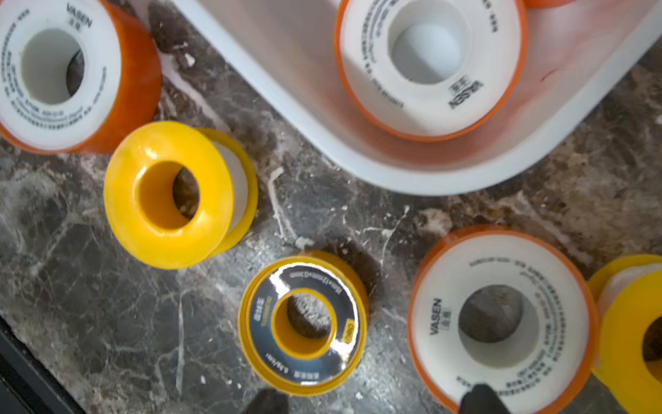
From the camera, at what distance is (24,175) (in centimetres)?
21.4

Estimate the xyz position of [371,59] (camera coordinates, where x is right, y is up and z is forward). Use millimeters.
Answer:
(16, 53, 144)

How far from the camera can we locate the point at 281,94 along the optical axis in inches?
4.37

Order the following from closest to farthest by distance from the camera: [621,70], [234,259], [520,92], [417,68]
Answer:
1. [621,70]
2. [520,92]
3. [417,68]
4. [234,259]

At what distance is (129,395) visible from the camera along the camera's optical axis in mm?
211

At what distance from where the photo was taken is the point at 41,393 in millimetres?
219

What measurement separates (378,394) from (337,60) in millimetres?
141

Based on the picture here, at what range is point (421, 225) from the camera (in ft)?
0.563

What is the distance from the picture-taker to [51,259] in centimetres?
21.5

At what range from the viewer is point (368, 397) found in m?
0.184

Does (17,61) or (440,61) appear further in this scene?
(17,61)

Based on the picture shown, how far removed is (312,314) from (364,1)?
0.425 ft

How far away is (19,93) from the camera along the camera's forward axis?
0.183m

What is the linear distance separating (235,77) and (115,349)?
0.141 meters

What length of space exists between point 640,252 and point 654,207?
0.019m

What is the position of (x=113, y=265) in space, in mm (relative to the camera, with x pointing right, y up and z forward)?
(-107, -26, 207)

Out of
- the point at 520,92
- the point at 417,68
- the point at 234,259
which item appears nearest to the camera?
the point at 520,92

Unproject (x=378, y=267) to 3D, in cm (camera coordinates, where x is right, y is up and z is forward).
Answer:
(2.3, -2.6, 17.8)

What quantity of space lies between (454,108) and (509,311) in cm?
8.9

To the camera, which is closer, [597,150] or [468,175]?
[468,175]

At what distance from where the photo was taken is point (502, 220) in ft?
0.537

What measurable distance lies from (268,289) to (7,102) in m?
0.139

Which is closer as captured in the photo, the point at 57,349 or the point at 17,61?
the point at 17,61
